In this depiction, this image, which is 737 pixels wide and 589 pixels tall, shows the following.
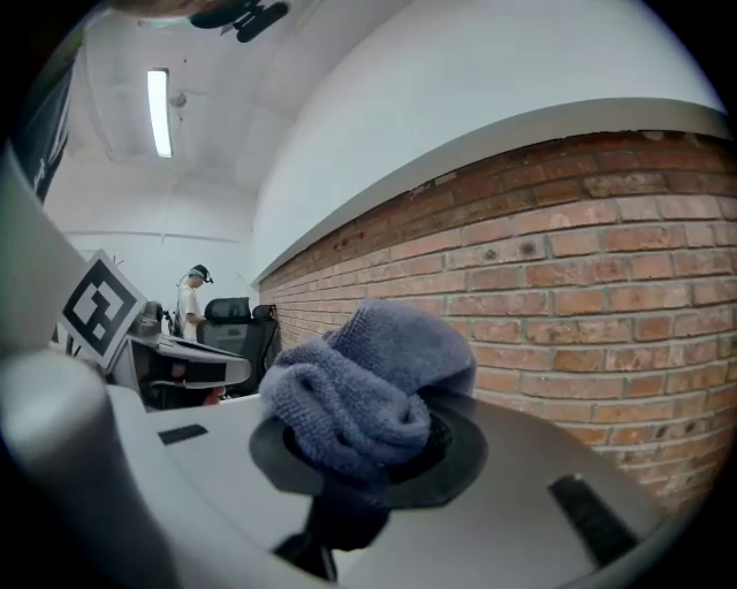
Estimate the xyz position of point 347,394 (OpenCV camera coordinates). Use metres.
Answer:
(-0.010, 0.041, 0.065)

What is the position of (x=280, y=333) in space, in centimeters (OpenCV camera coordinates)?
(-86.9, 38.1, 152.2)

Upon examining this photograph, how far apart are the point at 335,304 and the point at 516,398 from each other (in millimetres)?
745

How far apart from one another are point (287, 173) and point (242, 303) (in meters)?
1.066

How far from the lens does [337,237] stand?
819 millimetres

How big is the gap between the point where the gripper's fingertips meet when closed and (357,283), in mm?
601

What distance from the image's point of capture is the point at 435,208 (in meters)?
0.455

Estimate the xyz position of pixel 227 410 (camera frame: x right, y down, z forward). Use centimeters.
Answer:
(-48.4, 39.3, 41.6)

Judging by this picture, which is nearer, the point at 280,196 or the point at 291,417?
the point at 291,417

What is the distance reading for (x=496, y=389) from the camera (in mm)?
323

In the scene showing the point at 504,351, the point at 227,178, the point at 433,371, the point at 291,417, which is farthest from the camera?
the point at 227,178

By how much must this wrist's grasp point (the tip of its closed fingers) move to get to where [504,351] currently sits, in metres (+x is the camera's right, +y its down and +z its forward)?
(0.303, 0.077, 0.215)

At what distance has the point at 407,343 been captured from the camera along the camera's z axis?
0.080 meters

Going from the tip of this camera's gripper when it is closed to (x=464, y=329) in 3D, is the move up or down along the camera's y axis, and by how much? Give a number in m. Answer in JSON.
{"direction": "down", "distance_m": 0.037}

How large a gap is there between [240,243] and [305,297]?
240.4 centimetres

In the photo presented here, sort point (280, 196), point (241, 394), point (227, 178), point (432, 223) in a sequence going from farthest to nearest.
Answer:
point (227, 178)
point (280, 196)
point (241, 394)
point (432, 223)

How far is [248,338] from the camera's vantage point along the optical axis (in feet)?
3.230

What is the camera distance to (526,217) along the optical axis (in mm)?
289

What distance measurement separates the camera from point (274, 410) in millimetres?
57

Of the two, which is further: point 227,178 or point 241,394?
point 227,178

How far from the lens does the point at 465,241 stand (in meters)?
0.397

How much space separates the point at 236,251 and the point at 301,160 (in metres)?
2.313

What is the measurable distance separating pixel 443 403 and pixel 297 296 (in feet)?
4.088

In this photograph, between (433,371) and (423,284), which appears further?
(423,284)

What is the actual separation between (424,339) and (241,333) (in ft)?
4.238

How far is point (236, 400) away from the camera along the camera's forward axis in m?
0.484

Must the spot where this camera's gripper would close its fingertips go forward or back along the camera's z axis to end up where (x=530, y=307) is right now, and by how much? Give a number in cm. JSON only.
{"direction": "forward", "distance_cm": 18.4}
